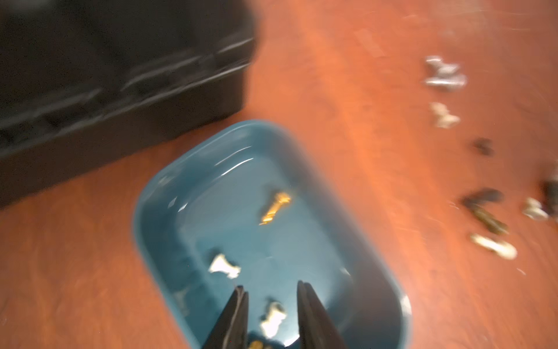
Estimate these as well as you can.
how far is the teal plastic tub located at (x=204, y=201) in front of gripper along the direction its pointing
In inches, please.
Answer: About 5.2 in.
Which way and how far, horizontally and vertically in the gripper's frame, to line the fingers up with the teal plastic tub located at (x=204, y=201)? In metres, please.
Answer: Left by 0.084 m, then down by 0.040 m.
